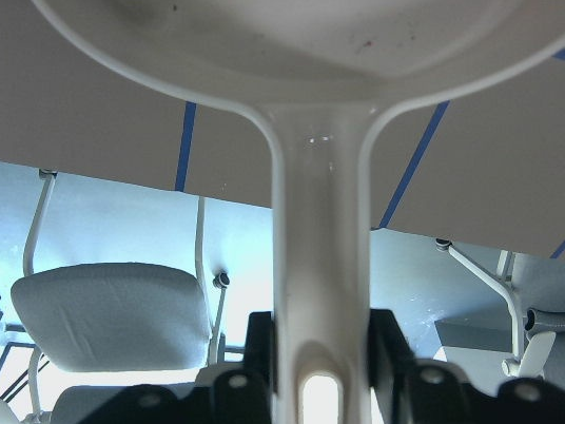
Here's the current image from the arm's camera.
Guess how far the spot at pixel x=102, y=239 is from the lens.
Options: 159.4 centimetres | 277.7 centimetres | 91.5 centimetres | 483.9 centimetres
159.4 centimetres
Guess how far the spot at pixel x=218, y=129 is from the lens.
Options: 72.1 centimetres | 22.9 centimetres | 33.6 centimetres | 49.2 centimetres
49.2 centimetres
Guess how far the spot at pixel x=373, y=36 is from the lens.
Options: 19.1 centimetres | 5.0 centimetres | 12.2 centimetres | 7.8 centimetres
19.1 centimetres
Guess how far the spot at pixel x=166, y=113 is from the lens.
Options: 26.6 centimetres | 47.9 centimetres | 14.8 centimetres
47.9 centimetres
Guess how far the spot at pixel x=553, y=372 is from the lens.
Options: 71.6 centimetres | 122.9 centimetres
122.9 centimetres
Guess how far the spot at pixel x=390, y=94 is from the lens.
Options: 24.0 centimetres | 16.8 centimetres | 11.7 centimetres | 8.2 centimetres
16.8 centimetres
